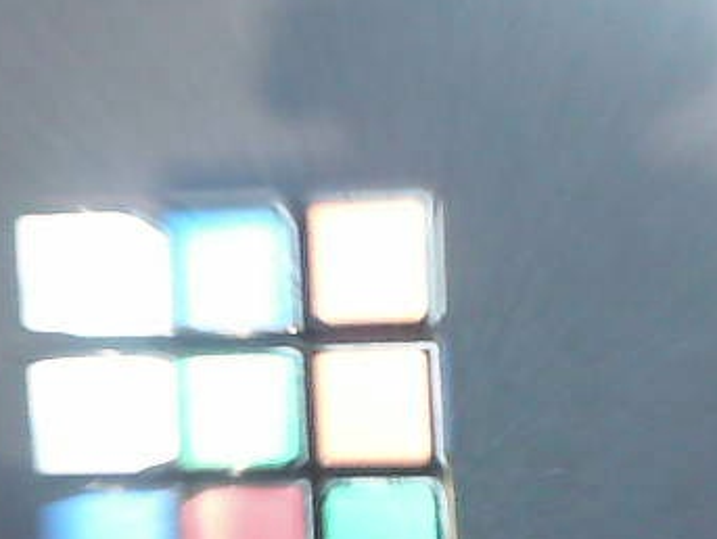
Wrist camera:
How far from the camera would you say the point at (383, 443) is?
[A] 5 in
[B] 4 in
A
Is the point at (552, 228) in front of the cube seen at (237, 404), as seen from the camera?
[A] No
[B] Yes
A
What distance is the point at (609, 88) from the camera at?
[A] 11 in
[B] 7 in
B
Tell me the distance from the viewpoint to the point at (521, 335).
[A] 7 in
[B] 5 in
A
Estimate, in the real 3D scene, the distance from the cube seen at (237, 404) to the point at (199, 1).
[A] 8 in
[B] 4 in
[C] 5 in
B
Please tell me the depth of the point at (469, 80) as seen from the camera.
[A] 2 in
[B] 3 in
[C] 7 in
C
